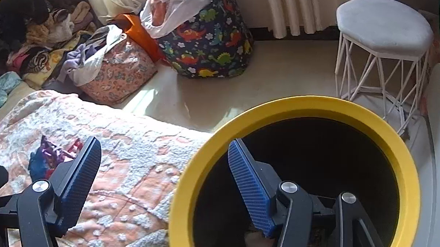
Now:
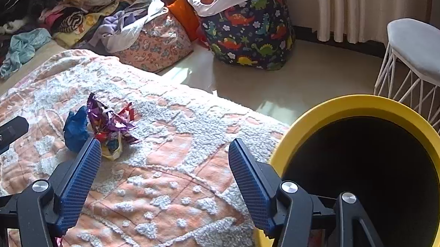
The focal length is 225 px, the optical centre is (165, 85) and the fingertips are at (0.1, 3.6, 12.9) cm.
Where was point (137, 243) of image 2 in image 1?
out of view
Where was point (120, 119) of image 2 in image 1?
[68, 154]
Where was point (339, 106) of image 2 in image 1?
[273, 109]
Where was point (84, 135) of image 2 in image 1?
[45, 171]
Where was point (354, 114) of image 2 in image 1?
[290, 117]
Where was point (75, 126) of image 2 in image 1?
[37, 164]
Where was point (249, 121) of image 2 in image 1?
[179, 140]
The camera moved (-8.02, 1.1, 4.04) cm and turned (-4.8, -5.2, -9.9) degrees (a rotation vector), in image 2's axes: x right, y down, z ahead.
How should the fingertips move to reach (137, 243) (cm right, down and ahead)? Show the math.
Same point in image 1: out of view, so can't triangulate
Depth by eye ≈ 19.9 cm
Right of the camera ≈ -3.1 cm
Down from the camera ≈ 17.2 cm
From the fingertips = (right, down, depth) - fingertips = (-3.1, 17.2, 19.9) - (0.1, 3.6, 12.9) = (-3.2, 13.6, 7.0) cm
Is that point where the fingertips would close? no
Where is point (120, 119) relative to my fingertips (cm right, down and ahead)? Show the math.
Same point in image 1: (68, 154)
Lens distortion: too large to triangulate
Depth by eye ≈ 31.6 cm
Right of the camera ≈ -6.5 cm
Down from the camera ≈ 4.8 cm
From the fingertips = (right, down, depth) - fingertips = (-6.5, 4.8, 31.6) - (0.1, 3.6, 12.9) = (-6.6, 1.2, 18.7) cm
Is that point where the fingertips would close? no
